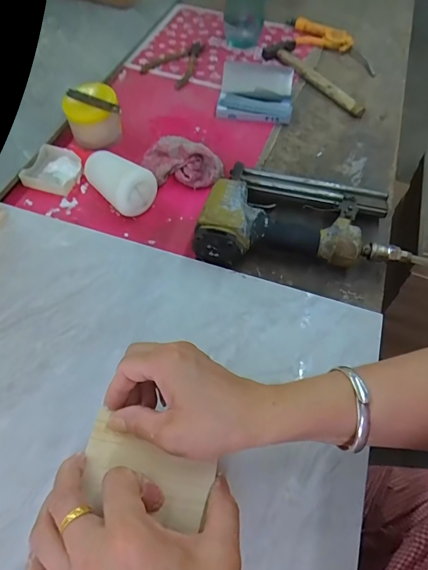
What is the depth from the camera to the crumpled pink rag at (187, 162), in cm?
56.1
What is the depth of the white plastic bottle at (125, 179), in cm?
52.0
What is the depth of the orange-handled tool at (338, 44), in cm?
77.9
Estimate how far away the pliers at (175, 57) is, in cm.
74.1
